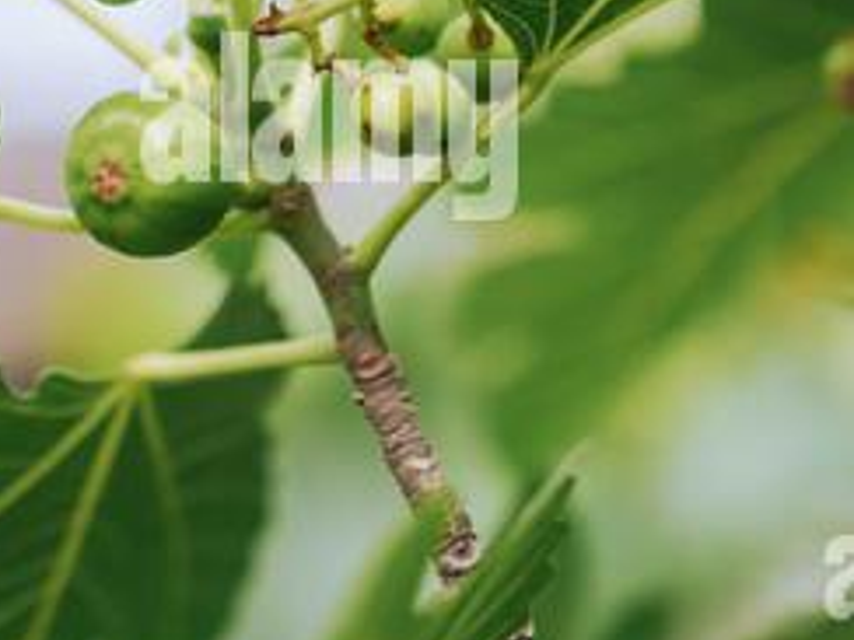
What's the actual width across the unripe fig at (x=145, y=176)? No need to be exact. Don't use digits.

Twenty-nine millimetres.

